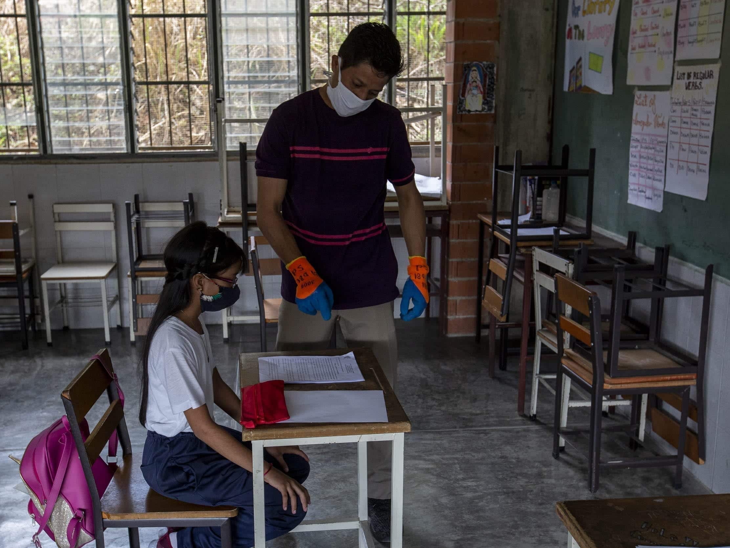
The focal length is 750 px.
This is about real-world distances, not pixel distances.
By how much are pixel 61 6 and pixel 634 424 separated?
4051 mm

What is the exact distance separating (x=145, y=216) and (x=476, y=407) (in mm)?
2524

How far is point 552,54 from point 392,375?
8.90 feet

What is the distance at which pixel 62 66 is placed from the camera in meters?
4.72

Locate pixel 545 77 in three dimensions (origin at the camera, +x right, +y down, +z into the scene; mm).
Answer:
(1062, -1154, 4428)

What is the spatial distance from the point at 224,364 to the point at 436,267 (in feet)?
5.54

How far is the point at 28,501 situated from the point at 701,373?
2.48 meters

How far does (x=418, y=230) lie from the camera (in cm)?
249

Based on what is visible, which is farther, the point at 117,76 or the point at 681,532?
the point at 117,76

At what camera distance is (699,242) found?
2.89m

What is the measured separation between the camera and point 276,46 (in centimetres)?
483

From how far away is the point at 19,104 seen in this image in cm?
476

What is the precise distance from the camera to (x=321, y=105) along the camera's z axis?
7.33 feet

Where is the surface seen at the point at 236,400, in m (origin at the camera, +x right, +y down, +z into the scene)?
(-0.37, 0.36, 2.15)

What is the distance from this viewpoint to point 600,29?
369cm

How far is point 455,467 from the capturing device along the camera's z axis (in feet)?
9.89

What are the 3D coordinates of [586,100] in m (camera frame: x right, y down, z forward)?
(1.16, -0.90, 3.94)

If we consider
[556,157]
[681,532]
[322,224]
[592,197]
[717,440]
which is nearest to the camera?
[681,532]

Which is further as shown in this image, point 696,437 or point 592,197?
point 592,197

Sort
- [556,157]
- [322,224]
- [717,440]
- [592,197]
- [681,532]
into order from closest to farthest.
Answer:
[681,532] → [322,224] → [717,440] → [592,197] → [556,157]

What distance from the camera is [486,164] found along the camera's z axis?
4.52m

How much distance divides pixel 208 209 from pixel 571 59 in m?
2.42
